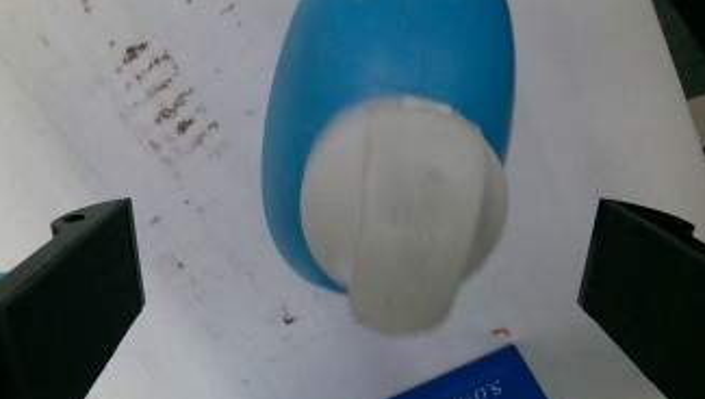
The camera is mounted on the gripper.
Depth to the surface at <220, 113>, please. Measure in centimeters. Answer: 25.2
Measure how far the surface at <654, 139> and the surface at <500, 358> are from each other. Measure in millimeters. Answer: 158
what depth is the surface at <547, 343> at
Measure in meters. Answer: 0.316
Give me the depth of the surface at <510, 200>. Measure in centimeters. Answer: 28.2
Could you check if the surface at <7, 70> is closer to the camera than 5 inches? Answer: no
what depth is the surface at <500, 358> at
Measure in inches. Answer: 12.1
